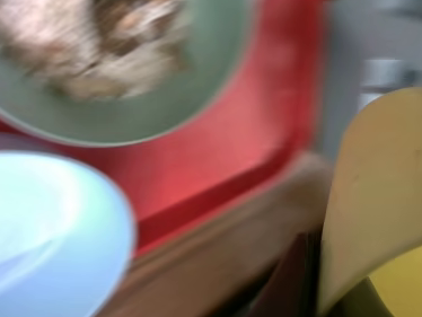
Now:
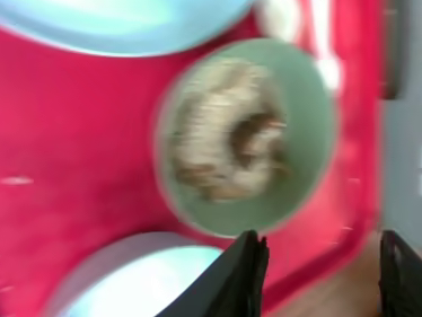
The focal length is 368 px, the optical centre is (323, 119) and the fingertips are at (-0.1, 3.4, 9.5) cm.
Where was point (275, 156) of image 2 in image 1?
[169, 44]
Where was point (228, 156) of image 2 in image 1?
[92, 34]
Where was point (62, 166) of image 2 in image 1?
out of view
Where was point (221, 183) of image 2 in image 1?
[81, 72]
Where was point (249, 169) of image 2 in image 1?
[128, 57]
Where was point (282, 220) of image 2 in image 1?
[178, 127]
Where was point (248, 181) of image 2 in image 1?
[126, 73]
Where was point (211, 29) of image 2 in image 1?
out of view
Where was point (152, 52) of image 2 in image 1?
out of view
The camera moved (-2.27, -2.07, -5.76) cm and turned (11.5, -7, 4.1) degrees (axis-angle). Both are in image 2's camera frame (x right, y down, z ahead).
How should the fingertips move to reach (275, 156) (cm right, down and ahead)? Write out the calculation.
Same point in image 1: (169, 44)
Lens distortion: small
Corrected for the turn = (169, 44) rotated by (-11.5, 7, -4.1) degrees = (220, 129)
Shift in x = 220 - 275 = -55 px
Pixels from centre = 220 - 323 = -103 px
Depth = (focal length * move right - pixels from centre * move ahead) / shift = (368 * (-2.27) - (-103) * (-5.76)) / (-55) = (-835.36 - 593.28) / (-55) = -1428.64 / (-55) = 26.0 cm
Right of the camera = (x - centre x) * depth / focal length = (275 - 323) * 26.0 / 368 = -3.4 cm
Down from the camera = (y - centre y) * depth / focal length = (156 - 119) * 26.0 / 368 = 2.6 cm
From the fingertips = (right, down, depth) - fingertips = (-3.4, 2.6, 26.0) - (-0.1, 3.4, 9.5) = (-3.3, -0.8, 16.5) cm
Between the fingers? no
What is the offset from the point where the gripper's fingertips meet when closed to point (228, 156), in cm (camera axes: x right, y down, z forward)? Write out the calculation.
Same point in image 1: (92, 34)
Lens distortion: small
Corrected for the turn = (92, 34) rotated by (-11.5, 7, -4.1) degrees = (152, 126)
Shift in x = 152 - 228 = -76 px
Pixels from centre = 152 - 323 = -171 px
Depth = (focal length * move right - pixels from centre * move ahead) / shift = (368 * (-2.27) - (-171) * (-5.76)) / (-76) = (-835.36 - 984.96) / (-76) = -1820.32 / (-76) = 24.0 cm
Right of the camera = (x - centre x) * depth / focal length = (228 - 323) * 24.0 / 368 = -6.2 cm
Down from the camera = (y - centre y) * depth / focal length = (156 - 119) * 24.0 / 368 = 2.4 cm
From the fingertips = (right, down, depth) - fingertips = (-6.2, 2.4, 24.0) - (-0.1, 3.4, 9.5) = (-6.1, -1.0, 14.5) cm
Between the fingers? no
